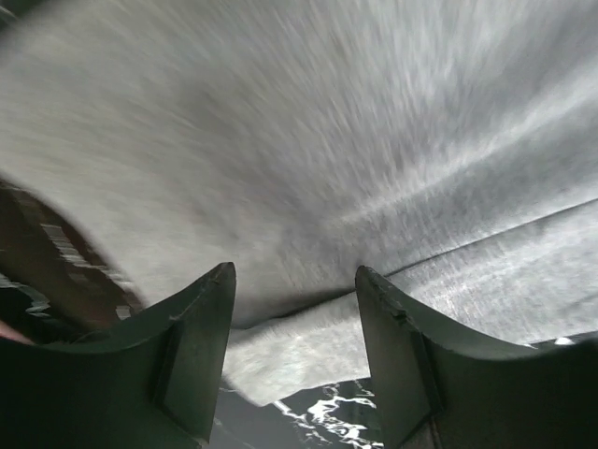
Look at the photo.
**How far do the arm's fingertips sit from the grey cloth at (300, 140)?**
5.4 centimeters.

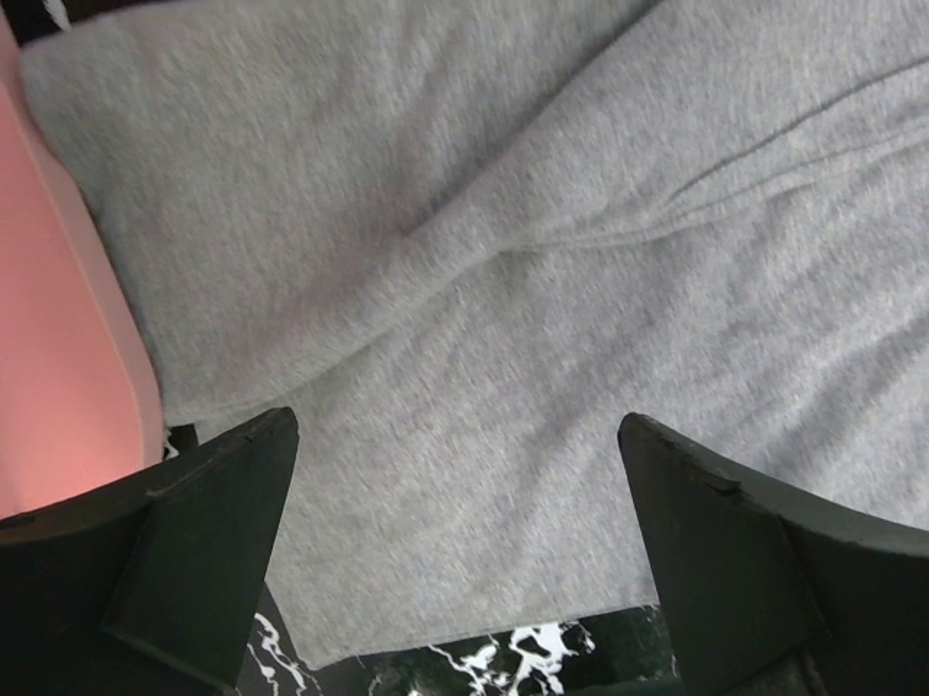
**How far do the arm's fingertips sit from the grey cloth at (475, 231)?**
7.2 centimeters.

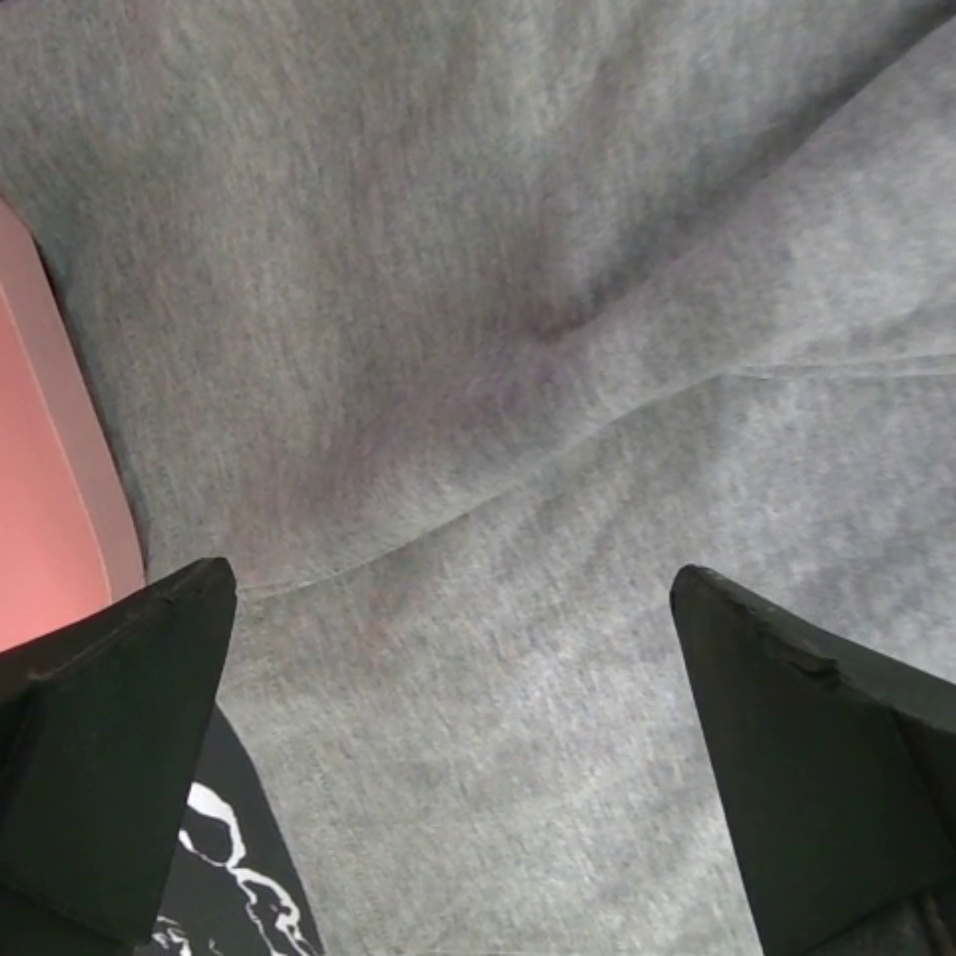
**How far do the arm's fingertips sit from the grey cloth at (486, 313)?**
6.7 centimeters.

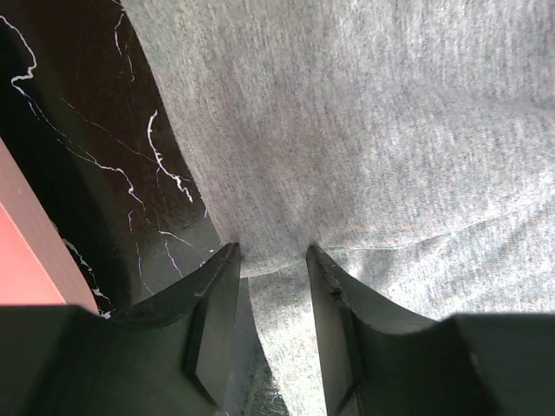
**How far do the arm's fingertips sit from the grey cloth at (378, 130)?**
6.8 centimeters.

